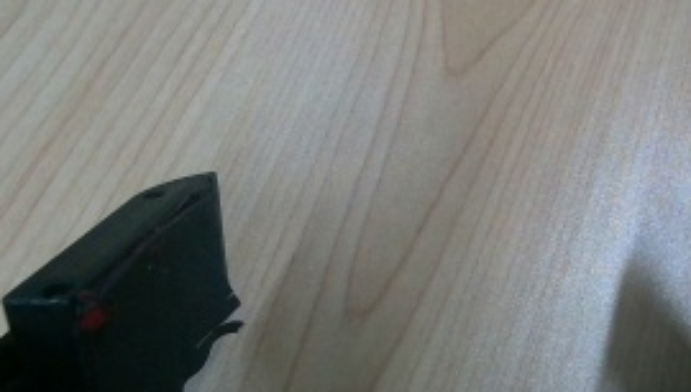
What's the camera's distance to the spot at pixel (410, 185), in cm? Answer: 11.6 centimeters
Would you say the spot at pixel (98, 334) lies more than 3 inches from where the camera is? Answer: nope
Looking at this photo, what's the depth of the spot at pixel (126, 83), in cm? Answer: 13.6 centimeters
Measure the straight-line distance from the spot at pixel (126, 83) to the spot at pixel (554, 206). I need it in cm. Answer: 10.1 centimeters
